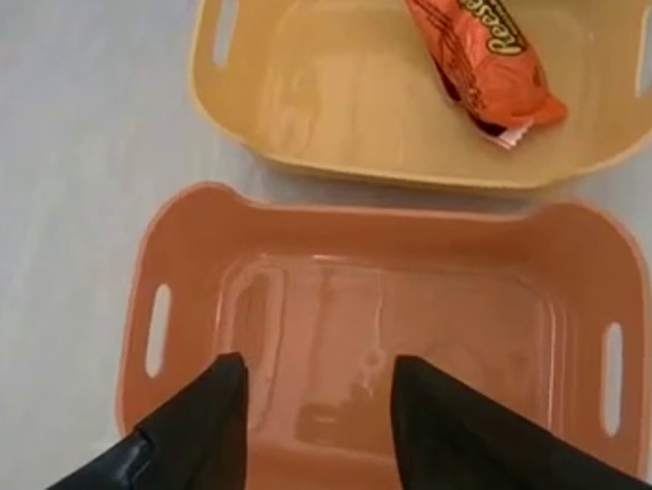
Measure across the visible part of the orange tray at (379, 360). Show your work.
Physical size ≈ 15.7 cm
Opposite edges: (122, 350), (650, 380)
Size in the image = √((650 − 122)² + (380 − 350)²) = 529 px
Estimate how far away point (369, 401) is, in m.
0.23
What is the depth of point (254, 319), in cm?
24.8
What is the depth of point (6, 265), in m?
0.29
